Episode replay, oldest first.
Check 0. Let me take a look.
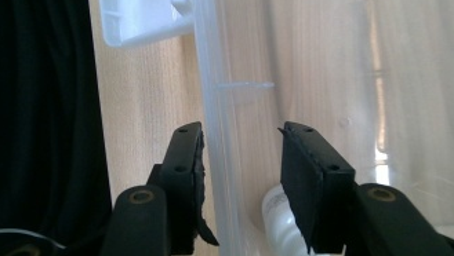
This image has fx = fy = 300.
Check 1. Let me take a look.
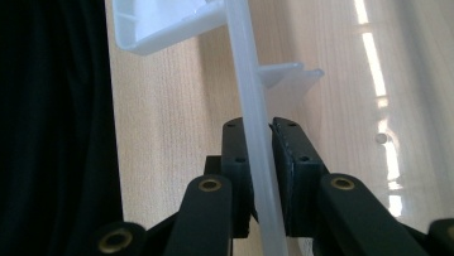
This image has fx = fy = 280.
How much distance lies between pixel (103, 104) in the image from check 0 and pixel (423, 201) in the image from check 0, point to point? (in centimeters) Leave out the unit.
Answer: 21.8
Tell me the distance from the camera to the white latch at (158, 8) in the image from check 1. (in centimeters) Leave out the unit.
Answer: 10.5
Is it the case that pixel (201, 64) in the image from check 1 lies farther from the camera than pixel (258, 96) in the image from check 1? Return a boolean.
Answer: true
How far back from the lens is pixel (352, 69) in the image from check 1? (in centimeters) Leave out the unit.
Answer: 16.5
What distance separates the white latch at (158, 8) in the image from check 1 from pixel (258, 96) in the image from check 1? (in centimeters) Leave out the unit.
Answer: 6.6
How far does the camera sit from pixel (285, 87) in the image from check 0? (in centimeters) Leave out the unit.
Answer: 19.3
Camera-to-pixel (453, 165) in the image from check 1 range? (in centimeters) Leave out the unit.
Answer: 15.5
